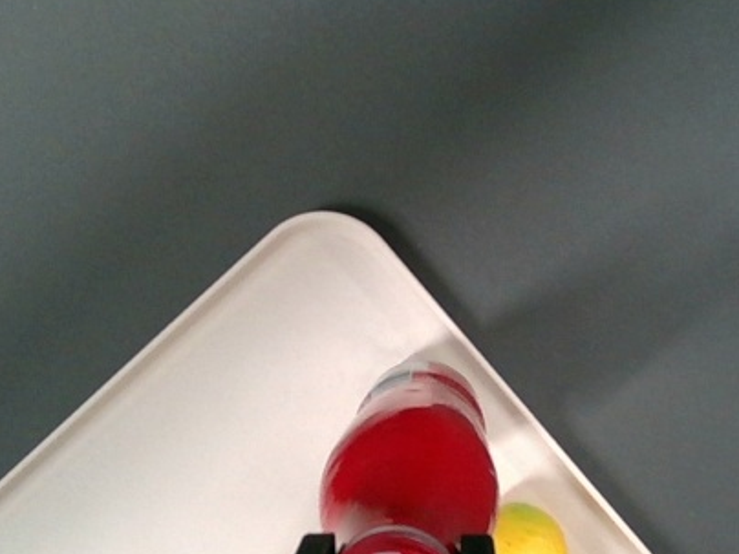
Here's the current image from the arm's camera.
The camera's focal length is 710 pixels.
Estimate the true distance between the point at 136,154 and the point at 637,223. I need it in metres.
Answer:
0.221 m.
How far off is the point at 116,10 from the point at 736,286, in metres?
Answer:
0.294 m.
How far does the camera sit from the point at 116,10, in metres?
Answer:
0.324 m.
Along the viewing direction, how far away is the point at 637,223, in metres?
Answer:
0.295 m.
I'd like the distance from the camera to the point at 361,167. I need it in metres.
Answer:
0.312 m.
depth of the point at 136,154
I need it in metres.
Answer:
0.326 m.
How much is the distance from the point at 361,167 to the point at 406,227, in metres?
Answer:
0.033 m.
